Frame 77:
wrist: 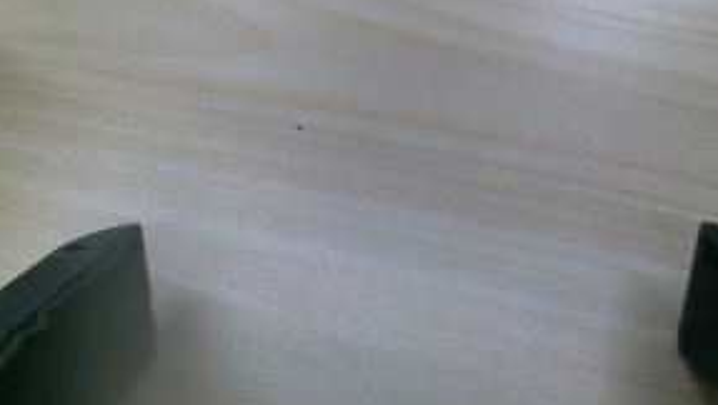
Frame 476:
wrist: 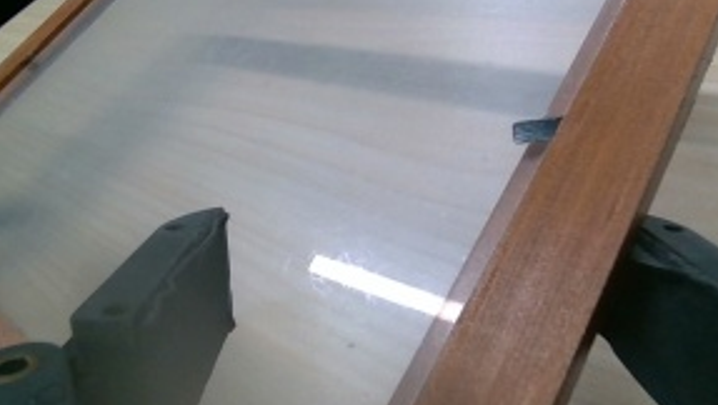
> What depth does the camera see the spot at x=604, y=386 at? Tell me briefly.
Looks like 12.1 cm.
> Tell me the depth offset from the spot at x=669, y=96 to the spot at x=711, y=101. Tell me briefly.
Depth difference is 7.4 cm.
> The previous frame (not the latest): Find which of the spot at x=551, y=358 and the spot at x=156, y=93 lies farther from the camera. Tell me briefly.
The spot at x=156, y=93 is further away.
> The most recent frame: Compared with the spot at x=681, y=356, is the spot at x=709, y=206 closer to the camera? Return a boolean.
false
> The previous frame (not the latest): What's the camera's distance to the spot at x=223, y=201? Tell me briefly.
Depth: 10.9 cm.
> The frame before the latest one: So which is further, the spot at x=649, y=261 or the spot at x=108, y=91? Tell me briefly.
That would be the spot at x=108, y=91.
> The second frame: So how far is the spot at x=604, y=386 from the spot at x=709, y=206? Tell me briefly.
Roughly 5.7 cm in a straight line.
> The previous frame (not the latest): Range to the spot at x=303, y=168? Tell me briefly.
That's 11.3 cm.
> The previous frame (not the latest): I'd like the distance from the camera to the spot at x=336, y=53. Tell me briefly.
Close to 12.7 cm.
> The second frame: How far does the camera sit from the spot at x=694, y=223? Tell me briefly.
The camera is 13.7 cm from the spot at x=694, y=223.
